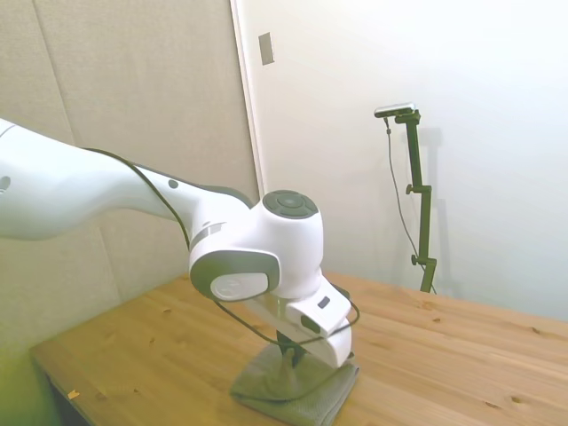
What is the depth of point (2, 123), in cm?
32.8
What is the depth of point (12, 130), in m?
0.336
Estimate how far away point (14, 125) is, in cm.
33.8
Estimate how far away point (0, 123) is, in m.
0.327
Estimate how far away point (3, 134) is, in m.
0.319
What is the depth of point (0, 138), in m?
0.315
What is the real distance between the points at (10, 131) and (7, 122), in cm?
1.5
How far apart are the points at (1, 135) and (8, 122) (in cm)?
2.7
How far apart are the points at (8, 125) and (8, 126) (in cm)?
0.2
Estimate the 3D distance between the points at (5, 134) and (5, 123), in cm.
1.7
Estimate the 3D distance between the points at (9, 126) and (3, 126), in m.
0.005
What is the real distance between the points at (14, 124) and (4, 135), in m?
0.025
